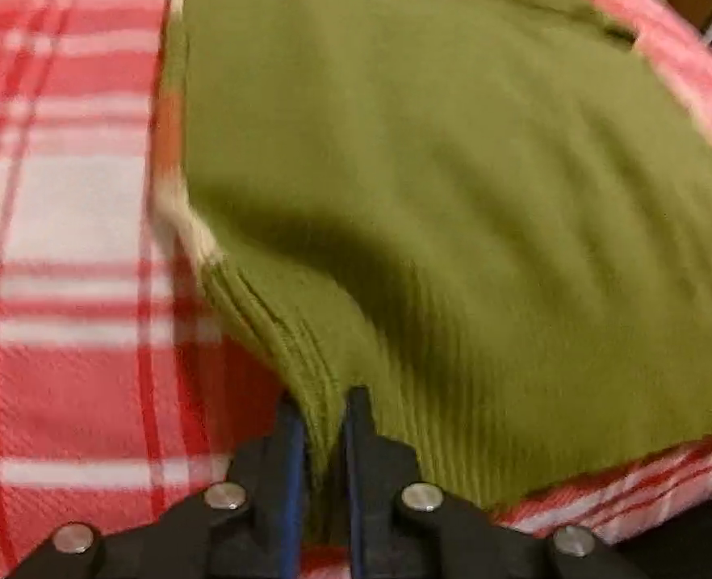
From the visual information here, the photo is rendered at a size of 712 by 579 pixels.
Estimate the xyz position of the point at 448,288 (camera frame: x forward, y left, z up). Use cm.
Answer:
(15.4, -2.9, 0.0)

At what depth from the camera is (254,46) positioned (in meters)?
0.182

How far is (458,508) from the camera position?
73 mm

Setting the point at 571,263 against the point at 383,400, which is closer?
the point at 383,400

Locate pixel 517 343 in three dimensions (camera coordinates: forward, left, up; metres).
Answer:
(0.163, -0.055, -0.019)

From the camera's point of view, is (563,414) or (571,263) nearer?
(563,414)

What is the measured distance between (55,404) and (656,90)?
43.8 cm

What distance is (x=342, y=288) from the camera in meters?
0.146

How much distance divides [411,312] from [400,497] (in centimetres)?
7.6

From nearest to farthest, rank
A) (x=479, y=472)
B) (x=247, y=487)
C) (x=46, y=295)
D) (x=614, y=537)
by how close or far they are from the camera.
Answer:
1. (x=247, y=487)
2. (x=46, y=295)
3. (x=479, y=472)
4. (x=614, y=537)

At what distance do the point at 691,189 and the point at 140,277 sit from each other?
0.982 feet

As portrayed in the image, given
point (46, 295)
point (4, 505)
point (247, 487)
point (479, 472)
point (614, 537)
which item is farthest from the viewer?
point (614, 537)

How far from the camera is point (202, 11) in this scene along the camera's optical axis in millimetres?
184

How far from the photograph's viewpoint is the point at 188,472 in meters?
0.123

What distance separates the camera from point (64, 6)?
173mm

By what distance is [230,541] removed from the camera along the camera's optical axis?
0.069m

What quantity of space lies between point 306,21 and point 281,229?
117 millimetres

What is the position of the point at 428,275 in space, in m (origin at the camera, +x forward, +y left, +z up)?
(0.152, -0.022, 0.004)

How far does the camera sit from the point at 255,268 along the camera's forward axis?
141 millimetres

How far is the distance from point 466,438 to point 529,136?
0.463ft

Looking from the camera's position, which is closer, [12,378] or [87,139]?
[12,378]

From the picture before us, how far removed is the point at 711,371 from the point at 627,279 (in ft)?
0.241

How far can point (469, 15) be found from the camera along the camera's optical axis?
0.276 meters
